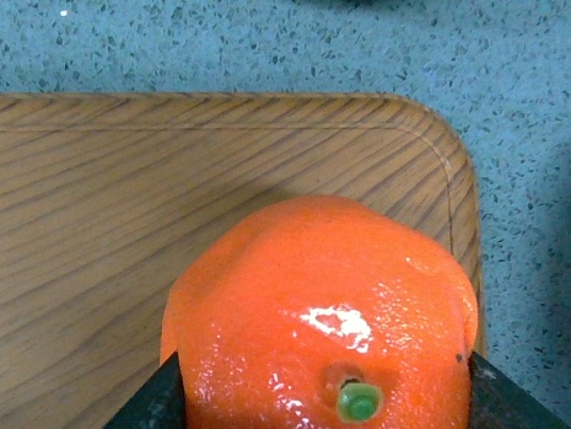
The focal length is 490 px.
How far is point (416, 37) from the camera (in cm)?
17.5
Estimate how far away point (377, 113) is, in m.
0.157
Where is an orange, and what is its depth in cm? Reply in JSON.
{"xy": [321, 326], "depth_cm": 8.2}
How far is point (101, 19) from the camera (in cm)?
16.2
